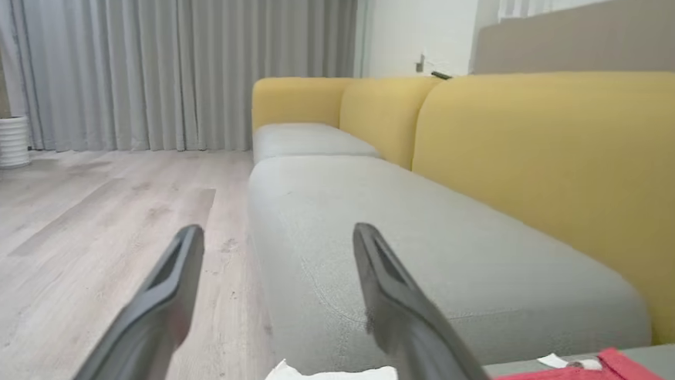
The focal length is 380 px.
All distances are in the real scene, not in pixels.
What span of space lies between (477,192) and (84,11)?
11.250ft

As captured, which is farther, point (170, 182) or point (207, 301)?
point (170, 182)

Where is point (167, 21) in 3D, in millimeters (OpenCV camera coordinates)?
(-1465, -1466, 3102)

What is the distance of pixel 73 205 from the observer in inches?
69.05

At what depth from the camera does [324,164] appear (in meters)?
1.304

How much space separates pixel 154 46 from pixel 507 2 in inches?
107.90

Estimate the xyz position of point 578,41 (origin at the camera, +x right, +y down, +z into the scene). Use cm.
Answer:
(72.6, -45.0, 126.2)

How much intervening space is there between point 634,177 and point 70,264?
1.560 meters

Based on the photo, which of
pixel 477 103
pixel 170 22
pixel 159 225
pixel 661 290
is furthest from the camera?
pixel 170 22

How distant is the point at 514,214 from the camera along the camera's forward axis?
3.400 ft

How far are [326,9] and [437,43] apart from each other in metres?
1.695

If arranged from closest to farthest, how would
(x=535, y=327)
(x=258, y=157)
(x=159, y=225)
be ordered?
(x=535, y=327) → (x=159, y=225) → (x=258, y=157)

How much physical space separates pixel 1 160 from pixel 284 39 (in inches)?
96.89

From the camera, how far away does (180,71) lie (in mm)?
3227

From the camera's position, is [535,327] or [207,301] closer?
[535,327]

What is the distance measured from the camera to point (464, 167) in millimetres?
1266

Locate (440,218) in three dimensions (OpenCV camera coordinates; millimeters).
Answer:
(213, 60, 835)

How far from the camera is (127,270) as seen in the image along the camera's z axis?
1.198 m

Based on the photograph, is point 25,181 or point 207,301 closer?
point 207,301

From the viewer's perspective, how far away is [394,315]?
80mm

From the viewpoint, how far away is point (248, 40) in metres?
3.310

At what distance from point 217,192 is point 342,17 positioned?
7.137ft

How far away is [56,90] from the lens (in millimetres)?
2990
